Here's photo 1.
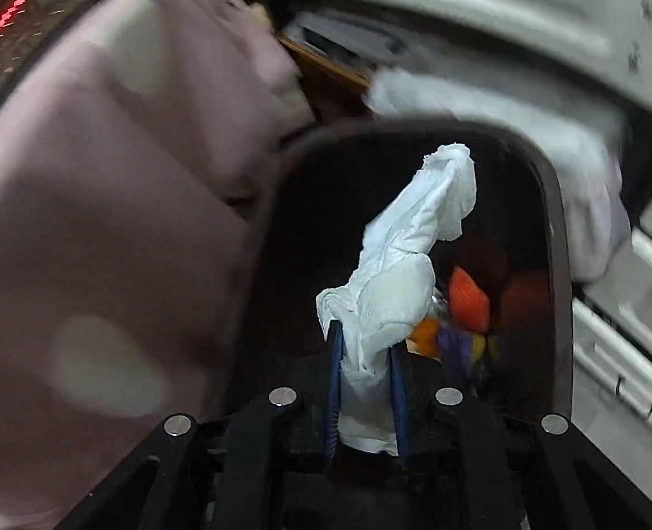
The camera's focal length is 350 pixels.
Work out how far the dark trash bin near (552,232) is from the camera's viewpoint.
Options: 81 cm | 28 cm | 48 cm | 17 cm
17 cm
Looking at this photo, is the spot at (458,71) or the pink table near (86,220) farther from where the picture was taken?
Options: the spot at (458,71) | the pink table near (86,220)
the spot at (458,71)
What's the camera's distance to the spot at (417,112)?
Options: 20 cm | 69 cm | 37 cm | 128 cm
37 cm
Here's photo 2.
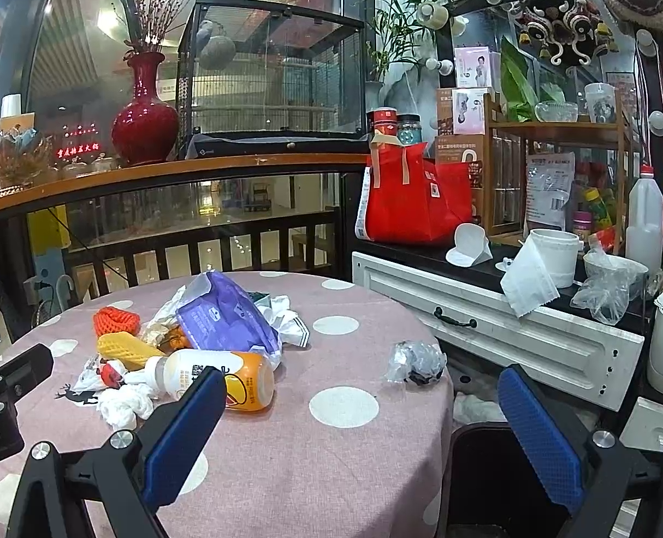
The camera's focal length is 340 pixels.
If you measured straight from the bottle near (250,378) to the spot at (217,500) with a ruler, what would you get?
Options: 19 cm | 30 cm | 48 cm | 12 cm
12 cm
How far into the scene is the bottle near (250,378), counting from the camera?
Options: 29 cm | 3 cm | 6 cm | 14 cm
29 cm
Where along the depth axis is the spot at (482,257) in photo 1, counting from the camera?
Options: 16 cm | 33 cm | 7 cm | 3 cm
33 cm
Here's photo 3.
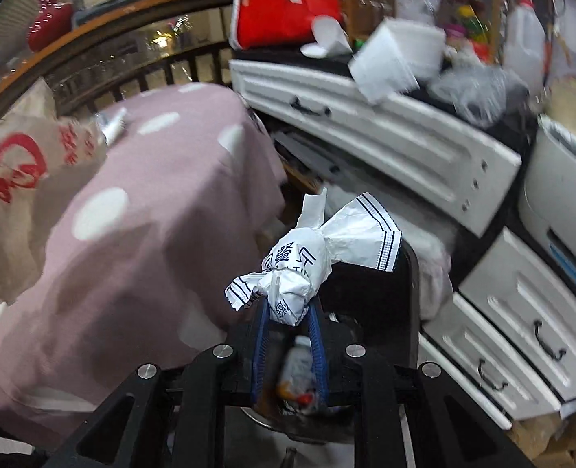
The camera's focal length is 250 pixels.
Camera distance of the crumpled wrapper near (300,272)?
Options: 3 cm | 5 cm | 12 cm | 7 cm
12 cm
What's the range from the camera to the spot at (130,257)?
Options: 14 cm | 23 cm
14 cm
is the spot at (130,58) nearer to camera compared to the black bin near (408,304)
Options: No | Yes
No
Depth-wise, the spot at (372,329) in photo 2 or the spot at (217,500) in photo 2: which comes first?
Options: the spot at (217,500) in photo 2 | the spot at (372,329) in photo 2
the spot at (217,500) in photo 2
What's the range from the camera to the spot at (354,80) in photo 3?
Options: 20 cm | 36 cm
36 cm
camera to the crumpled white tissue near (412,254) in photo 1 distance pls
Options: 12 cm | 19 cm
12 cm
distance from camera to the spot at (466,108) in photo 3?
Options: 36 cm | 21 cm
21 cm
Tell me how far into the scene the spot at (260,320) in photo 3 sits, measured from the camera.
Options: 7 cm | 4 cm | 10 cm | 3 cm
10 cm
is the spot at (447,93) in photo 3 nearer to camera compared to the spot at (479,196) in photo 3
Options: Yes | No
Yes
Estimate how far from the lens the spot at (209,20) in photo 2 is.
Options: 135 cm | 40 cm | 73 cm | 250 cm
73 cm
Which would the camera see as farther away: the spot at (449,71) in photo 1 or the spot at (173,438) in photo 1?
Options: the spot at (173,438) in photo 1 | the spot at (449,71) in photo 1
the spot at (449,71) in photo 1
